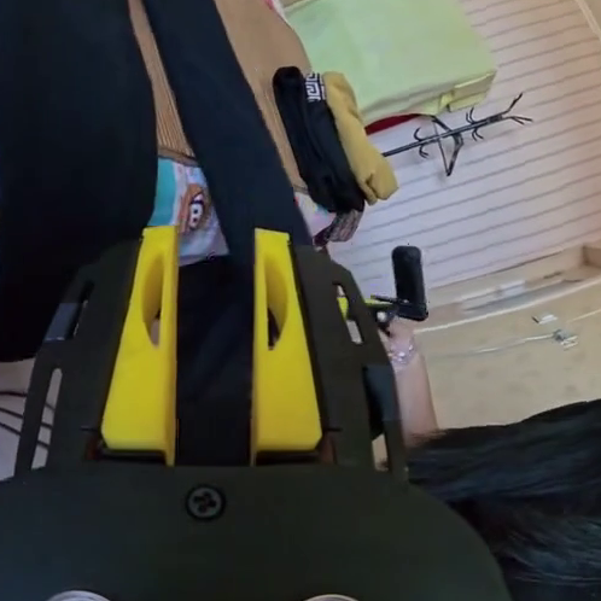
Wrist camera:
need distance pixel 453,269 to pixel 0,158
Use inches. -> 138.6 in.
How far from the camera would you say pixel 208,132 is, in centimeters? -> 45.7 cm.
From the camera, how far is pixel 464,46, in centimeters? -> 217.0 cm.
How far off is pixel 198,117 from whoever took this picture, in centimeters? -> 45.0 cm.
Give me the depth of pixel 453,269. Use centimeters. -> 324.0 cm.
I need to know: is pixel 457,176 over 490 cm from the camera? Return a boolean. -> False
